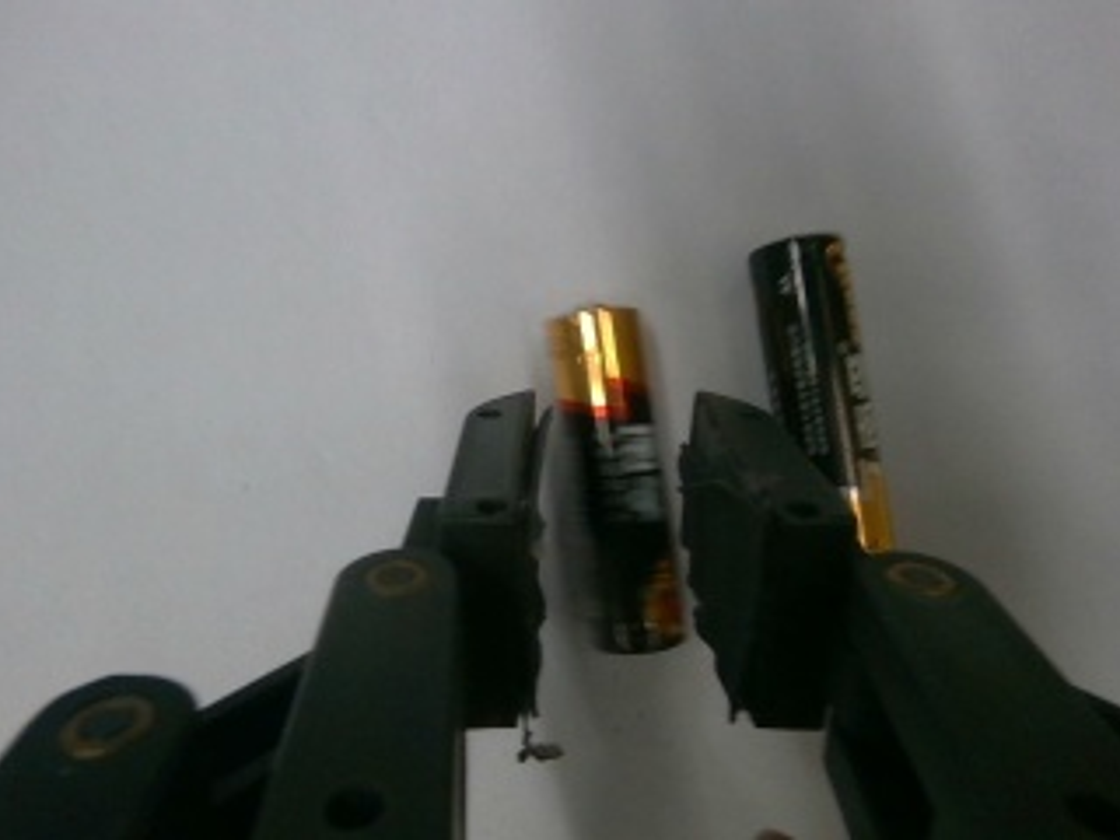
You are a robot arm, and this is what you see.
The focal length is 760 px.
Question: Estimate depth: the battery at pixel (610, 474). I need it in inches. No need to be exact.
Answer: Roughly 4 in.

